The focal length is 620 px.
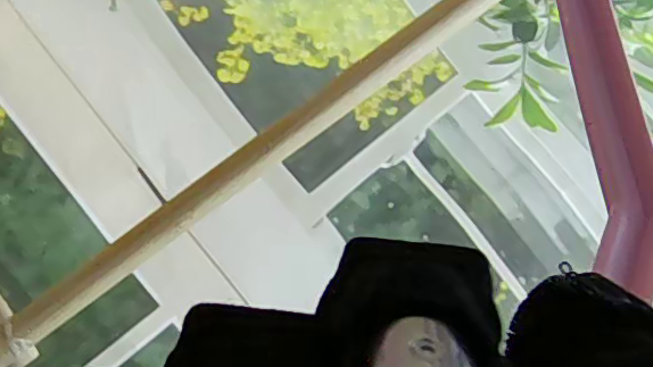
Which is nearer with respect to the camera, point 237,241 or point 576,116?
point 237,241

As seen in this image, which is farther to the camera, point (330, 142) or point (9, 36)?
point (330, 142)

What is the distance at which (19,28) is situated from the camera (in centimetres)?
41.8

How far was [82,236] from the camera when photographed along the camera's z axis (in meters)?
0.417

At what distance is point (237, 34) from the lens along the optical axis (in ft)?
1.604

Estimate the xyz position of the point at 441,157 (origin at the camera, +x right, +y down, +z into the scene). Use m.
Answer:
(0.089, -0.019, 0.538)

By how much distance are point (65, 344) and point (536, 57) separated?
464 millimetres

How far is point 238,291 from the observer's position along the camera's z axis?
44.6 centimetres

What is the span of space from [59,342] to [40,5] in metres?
0.235

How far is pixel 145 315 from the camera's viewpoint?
1.360 feet

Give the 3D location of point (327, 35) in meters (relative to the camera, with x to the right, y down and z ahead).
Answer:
(-0.003, -0.114, 0.520)

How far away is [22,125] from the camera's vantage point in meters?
0.413

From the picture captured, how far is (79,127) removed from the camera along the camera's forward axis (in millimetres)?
432

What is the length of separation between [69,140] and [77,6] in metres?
0.094

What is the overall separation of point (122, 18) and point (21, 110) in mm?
99

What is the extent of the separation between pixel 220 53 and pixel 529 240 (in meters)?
0.291

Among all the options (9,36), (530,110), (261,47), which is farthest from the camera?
(530,110)

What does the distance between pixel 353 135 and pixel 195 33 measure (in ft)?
0.475

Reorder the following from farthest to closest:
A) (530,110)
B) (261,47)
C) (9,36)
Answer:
(530,110)
(261,47)
(9,36)

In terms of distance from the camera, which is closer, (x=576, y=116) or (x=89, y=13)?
(x=89, y=13)

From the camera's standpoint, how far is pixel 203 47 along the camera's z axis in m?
0.478

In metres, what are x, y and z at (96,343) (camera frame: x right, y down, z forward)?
(-0.157, 0.109, 0.397)

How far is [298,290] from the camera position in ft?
1.516
